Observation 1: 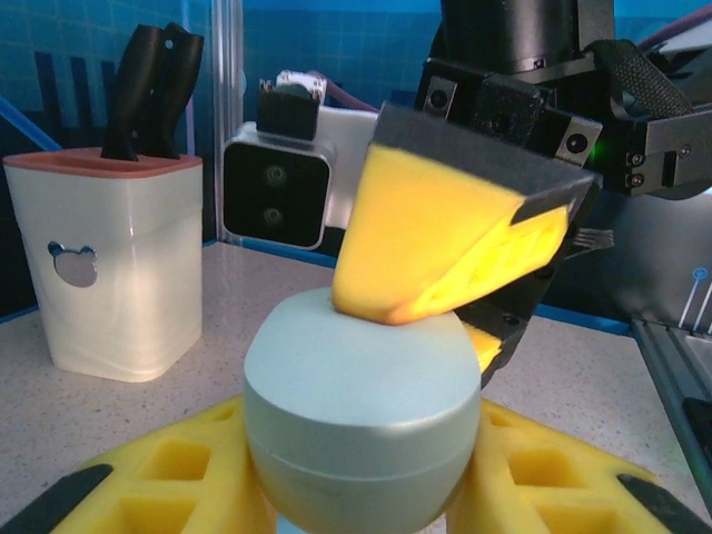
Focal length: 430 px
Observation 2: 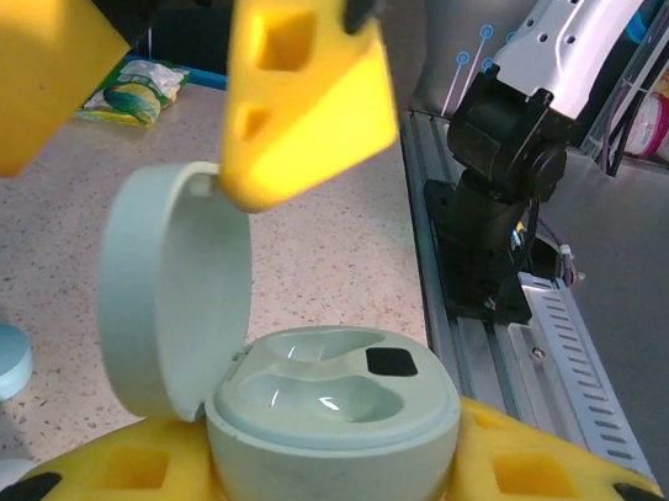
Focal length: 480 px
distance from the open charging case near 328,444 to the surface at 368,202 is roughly 42.8 cm
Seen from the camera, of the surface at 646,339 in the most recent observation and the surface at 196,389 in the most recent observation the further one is the surface at 646,339 in the most recent observation.
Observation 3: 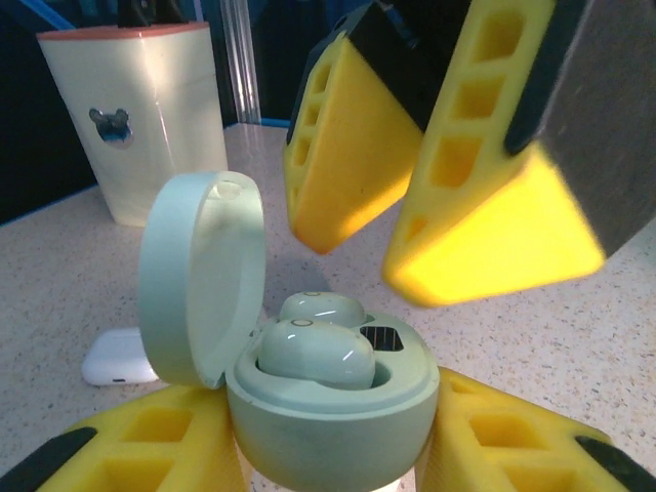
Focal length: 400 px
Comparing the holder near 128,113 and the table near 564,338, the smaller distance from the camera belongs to the table.
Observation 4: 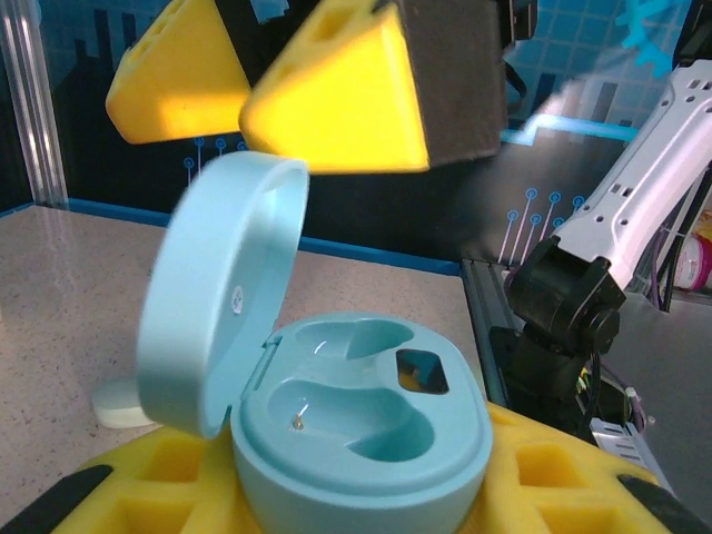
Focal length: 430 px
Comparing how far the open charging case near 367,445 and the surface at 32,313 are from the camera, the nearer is the open charging case near 367,445.
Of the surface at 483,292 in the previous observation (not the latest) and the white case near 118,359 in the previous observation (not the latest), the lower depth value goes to the surface at 483,292 in the previous observation (not the latest).
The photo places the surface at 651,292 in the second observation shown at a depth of 46.1 cm.
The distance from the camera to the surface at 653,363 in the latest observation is 51.8 cm.
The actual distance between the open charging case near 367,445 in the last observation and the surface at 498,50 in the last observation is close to 9.3 cm.
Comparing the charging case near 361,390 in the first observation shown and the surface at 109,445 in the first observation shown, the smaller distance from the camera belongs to the charging case near 361,390 in the first observation shown.
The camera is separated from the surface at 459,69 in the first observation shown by 13.5 cm.
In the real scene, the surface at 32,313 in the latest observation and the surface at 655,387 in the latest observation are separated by 68.1 cm, point to point.
